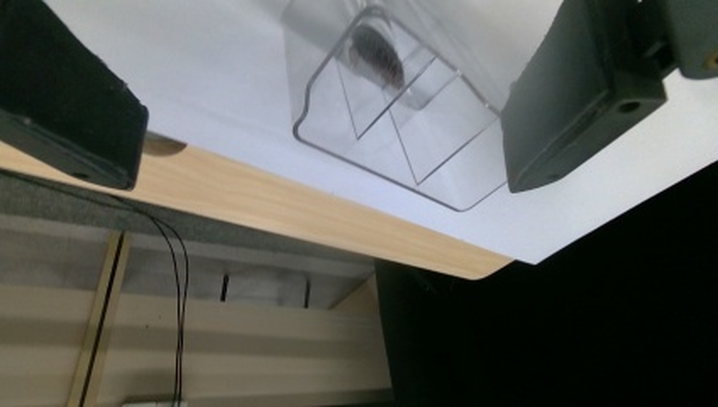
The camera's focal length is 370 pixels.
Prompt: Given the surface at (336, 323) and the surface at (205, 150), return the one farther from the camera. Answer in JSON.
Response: {"answer": "surface at (336, 323)"}

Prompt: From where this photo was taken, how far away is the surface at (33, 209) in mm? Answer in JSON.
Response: {"answer_mm": 1189}

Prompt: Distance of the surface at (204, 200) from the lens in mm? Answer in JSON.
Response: {"answer_mm": 354}

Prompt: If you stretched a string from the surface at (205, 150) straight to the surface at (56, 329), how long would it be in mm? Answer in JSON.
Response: {"answer_mm": 1150}

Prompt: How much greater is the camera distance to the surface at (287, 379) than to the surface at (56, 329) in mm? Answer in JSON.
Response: {"answer_mm": 270}

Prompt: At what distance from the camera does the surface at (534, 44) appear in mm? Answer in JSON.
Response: {"answer_mm": 262}

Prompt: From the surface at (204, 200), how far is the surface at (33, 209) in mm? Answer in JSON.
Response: {"answer_mm": 1239}

